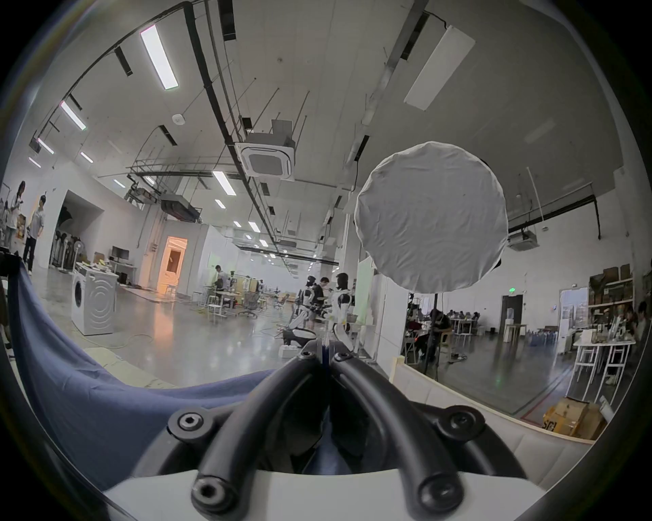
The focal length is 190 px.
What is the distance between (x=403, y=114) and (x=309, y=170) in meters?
3.476

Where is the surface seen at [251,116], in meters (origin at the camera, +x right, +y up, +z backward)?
(-1.920, 3.726, -3.822)

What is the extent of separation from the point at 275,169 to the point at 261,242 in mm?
4465

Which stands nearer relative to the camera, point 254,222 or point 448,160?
point 448,160

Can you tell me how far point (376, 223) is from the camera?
1011 millimetres

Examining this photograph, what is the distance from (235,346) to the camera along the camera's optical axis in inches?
121.64

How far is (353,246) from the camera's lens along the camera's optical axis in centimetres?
614.8

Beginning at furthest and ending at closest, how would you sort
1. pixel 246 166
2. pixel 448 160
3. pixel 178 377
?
pixel 246 166
pixel 178 377
pixel 448 160

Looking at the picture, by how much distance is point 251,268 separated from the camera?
22.471 ft

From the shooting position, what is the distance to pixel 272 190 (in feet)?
23.942

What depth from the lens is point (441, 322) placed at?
357.9 cm

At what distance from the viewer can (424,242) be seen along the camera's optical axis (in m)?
0.912

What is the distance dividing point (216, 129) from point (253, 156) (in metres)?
2.944

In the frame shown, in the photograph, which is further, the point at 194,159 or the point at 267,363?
the point at 194,159

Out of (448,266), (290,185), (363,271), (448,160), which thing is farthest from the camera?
(290,185)

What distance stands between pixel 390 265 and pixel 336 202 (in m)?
6.251

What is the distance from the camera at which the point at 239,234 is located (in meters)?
7.283

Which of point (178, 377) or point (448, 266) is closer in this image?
point (448, 266)

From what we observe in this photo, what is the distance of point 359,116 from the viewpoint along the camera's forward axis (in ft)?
12.036

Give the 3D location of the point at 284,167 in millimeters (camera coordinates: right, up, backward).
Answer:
(-757, 1679, -3154)

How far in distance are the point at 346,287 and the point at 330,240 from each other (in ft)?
15.324

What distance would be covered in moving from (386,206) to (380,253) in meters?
0.283

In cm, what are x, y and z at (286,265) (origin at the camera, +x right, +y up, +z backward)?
(-146.9, -18.3, -695.2)
